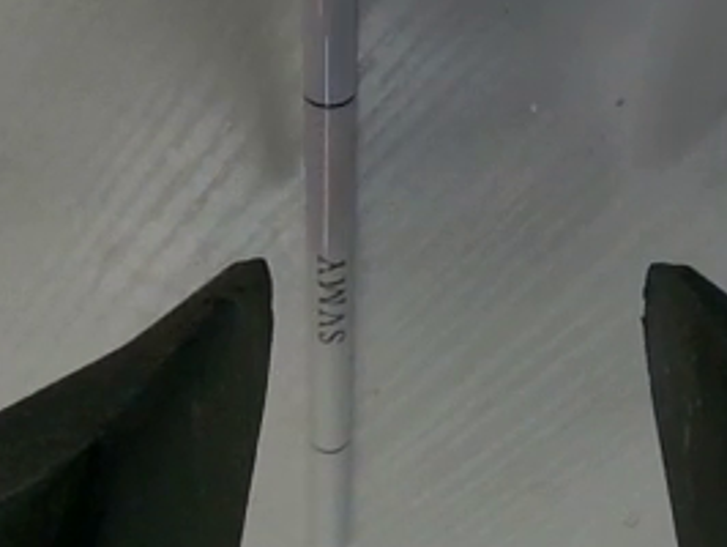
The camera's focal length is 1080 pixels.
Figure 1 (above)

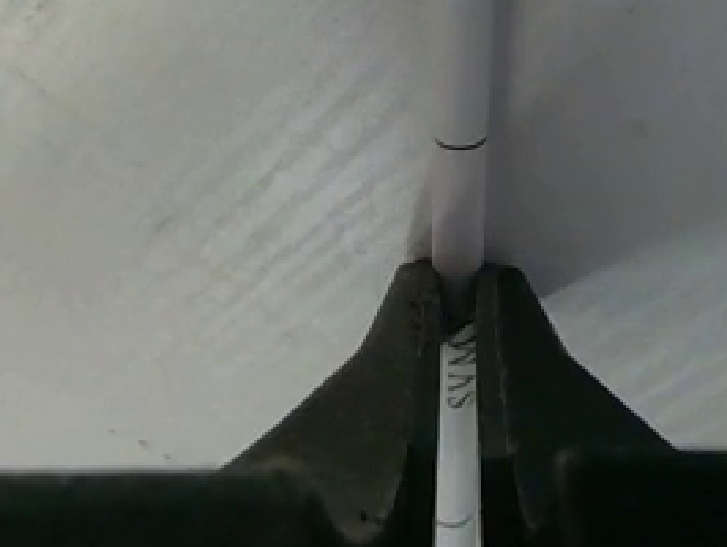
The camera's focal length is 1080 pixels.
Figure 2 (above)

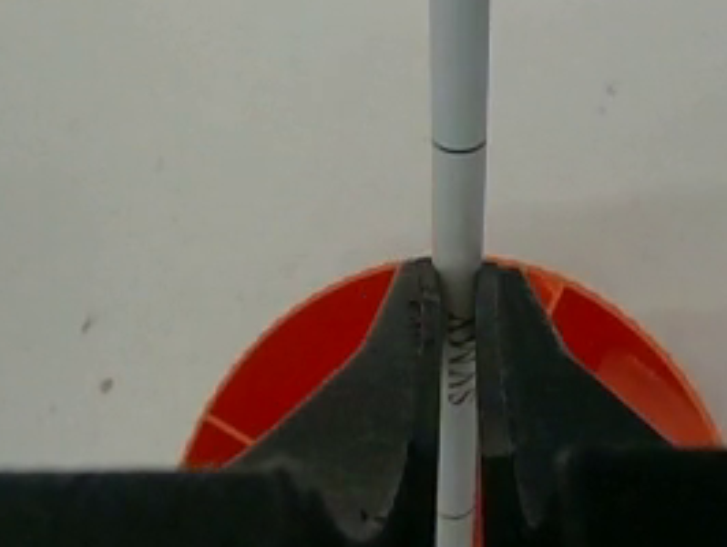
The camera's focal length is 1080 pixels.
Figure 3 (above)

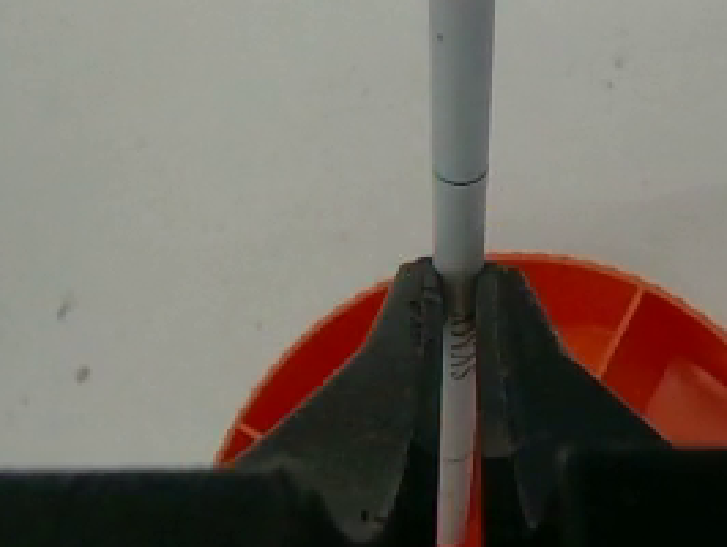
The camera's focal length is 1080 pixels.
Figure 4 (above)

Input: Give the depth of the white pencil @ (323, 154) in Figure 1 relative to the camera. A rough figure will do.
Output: roughly 154mm
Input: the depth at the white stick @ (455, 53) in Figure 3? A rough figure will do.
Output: roughly 123mm
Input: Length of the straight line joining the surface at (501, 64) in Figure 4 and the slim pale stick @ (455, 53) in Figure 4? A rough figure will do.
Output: roughly 257mm
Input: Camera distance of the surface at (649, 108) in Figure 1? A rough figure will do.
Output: roughly 148mm
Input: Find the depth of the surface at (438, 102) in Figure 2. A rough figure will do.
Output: roughly 130mm
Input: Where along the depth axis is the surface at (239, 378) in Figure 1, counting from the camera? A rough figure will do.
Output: roughly 133mm
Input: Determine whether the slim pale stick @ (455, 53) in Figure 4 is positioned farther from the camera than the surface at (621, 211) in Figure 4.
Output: no
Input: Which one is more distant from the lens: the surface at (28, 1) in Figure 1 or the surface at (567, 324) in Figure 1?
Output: the surface at (567, 324) in Figure 1
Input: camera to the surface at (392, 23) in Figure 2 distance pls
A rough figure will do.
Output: roughly 126mm
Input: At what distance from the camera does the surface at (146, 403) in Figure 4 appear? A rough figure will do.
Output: roughly 388mm
